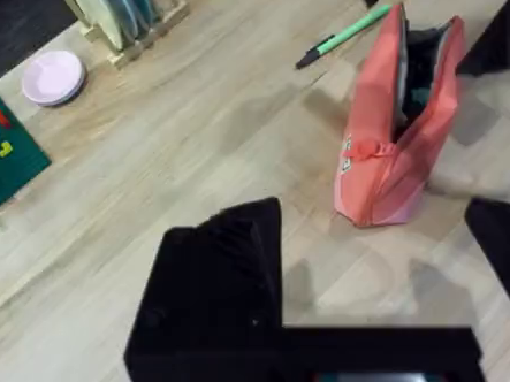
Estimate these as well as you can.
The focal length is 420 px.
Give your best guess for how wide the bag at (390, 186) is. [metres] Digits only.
0.10
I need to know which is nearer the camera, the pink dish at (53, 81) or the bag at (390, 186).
bag
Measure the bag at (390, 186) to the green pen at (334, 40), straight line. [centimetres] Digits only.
23
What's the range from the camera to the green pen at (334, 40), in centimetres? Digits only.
51
